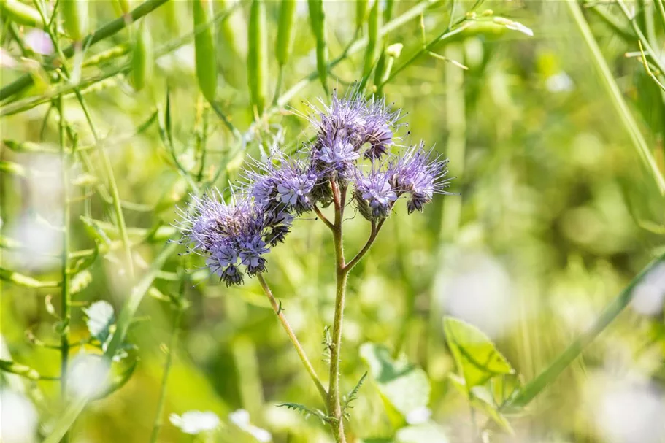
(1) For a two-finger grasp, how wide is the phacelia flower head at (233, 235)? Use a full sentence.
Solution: The breadth of the phacelia flower head at (233, 235) is about 3.2 centimeters.
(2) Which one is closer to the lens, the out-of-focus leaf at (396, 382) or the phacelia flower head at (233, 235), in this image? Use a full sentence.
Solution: Of the out-of-focus leaf at (396, 382) and the phacelia flower head at (233, 235), the camera is closer to the phacelia flower head.
